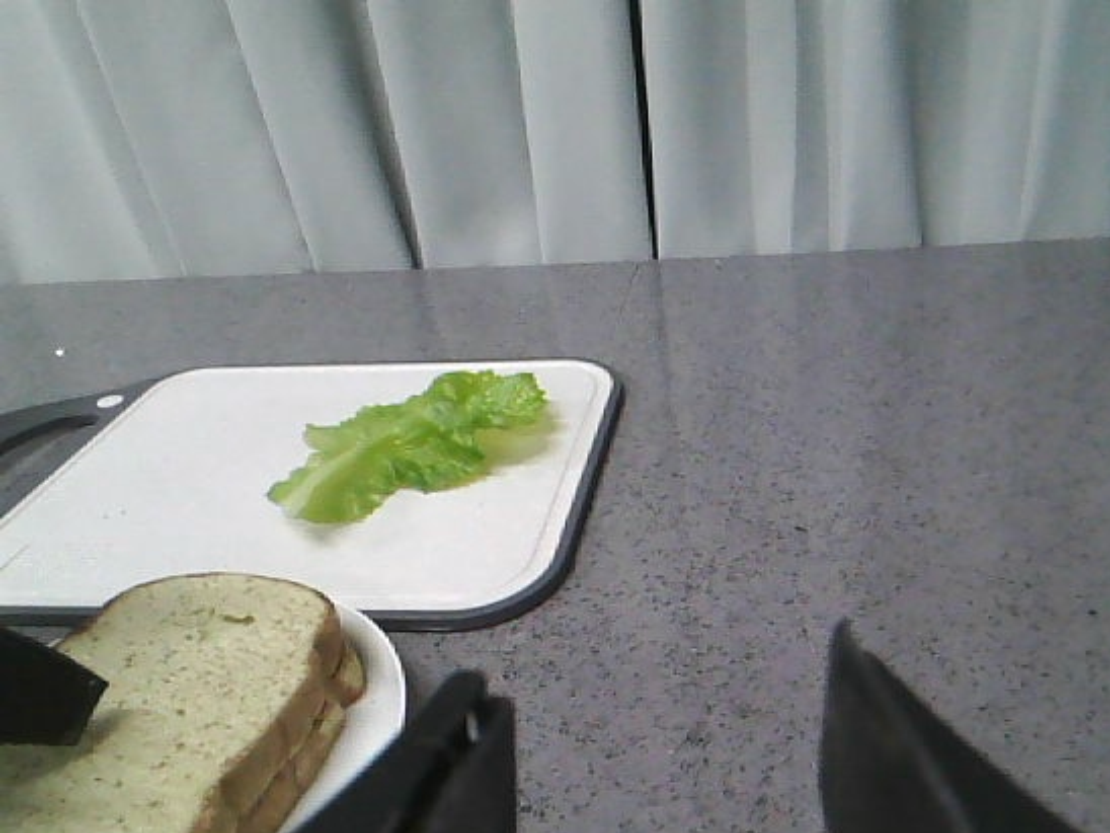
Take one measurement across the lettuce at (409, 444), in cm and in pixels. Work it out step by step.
Real size ≈ 15.0 cm
Edge pixels: (271, 498), (543, 393)
Size in the image = sqrt((543 - 271)^2 + (498 - 393)^2) = 292 px
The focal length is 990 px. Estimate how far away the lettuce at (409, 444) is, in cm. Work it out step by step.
Depth = focal length * real size / size in the image = 990 * 15.0 / 292 = 50.9 cm
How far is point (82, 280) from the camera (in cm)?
85.7
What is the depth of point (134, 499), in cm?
53.0
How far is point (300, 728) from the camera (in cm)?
34.5
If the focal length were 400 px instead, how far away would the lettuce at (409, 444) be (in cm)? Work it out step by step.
Depth = focal length * real size / size in the image = 400 * 15.0 / 292 = 20.5 cm
